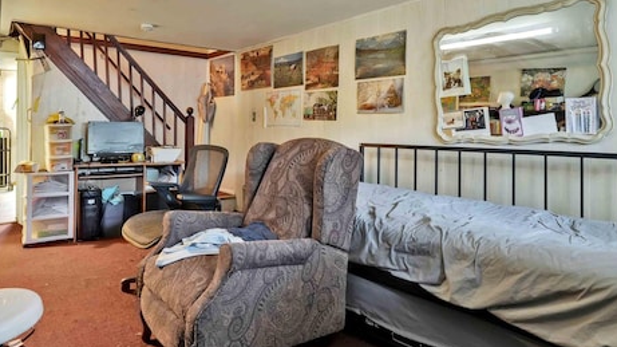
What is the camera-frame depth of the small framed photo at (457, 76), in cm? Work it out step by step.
Opposite edges: (456, 56), (456, 96)
Physical size parallel to the image plane ≈ 29.4 cm
Apparent size = 96 − 56 = 40 px
Focal length ≈ 380 px
Distance from the camera = focal length × physical size ÷ apparent size = 380 × 29.4 ÷ 40 = 279.3 cm
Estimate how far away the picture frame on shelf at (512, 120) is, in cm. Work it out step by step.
Opposite edges: (510, 107), (510, 137)
Physical size parallel to the image plane ≈ 19.3 cm
Apparent size = 137 − 107 = 30 px
Distance from the camera = focal length × physical size ÷ apparent size = 380 × 19.3 ÷ 30 = 244.5 cm
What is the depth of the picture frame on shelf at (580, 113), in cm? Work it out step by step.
Opposite edges: (582, 97), (582, 135)
Physical size parallel to the image plane ≈ 21.9 cm
Apparent size = 135 − 97 = 38 px
Distance from the camera = focal length × physical size ÷ apparent size = 380 × 21.9 ÷ 38 = 219.0 cm
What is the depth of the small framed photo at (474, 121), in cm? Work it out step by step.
Opposite edges: (485, 106), (485, 136)
Physical size parallel to the image plane ≈ 20.6 cm
Apparent size = 136 − 106 = 30 px
Distance from the camera = focal length × physical size ÷ apparent size = 380 × 20.6 ÷ 30 = 260.9 cm
